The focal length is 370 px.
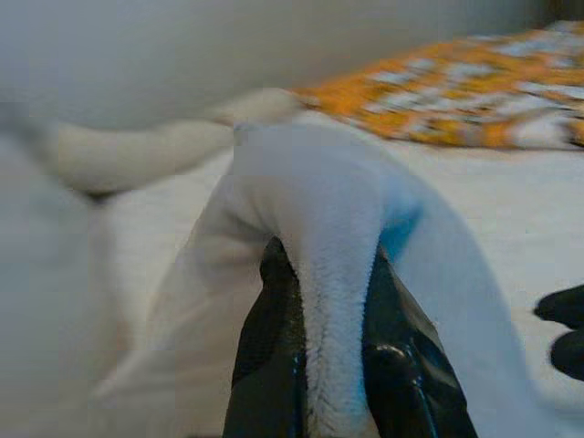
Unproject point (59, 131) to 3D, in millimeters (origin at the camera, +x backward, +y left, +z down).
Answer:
(-837, 531, -203)

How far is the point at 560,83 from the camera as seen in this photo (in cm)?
80.5

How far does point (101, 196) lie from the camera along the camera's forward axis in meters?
0.880

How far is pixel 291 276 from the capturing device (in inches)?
2.69

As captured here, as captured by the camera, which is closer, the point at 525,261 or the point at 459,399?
the point at 459,399

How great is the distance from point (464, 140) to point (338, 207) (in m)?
0.681

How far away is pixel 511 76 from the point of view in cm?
91.5

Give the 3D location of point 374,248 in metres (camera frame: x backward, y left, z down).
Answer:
(-0.069, -0.015, 0.005)

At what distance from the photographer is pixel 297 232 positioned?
0.073 m

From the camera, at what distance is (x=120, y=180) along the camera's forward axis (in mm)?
861

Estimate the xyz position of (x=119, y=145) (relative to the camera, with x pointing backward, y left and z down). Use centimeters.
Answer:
(-86.0, 40.5, -17.6)

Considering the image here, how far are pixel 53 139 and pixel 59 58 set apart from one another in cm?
20.3

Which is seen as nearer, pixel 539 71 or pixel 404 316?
pixel 404 316

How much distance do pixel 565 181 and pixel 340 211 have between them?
59.4 centimetres

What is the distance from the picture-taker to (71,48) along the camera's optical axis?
868 mm

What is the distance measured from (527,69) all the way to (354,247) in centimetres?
109.5

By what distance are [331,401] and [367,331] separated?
1.2 cm

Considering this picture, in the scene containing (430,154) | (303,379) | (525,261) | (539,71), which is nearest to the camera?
(303,379)

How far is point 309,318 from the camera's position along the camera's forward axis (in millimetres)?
62

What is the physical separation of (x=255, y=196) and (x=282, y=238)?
31 mm

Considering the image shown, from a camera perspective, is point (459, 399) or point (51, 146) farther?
point (51, 146)

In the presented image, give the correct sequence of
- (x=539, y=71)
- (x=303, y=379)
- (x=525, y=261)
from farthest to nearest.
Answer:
(x=539, y=71) > (x=525, y=261) > (x=303, y=379)

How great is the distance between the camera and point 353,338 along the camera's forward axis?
6.0 centimetres
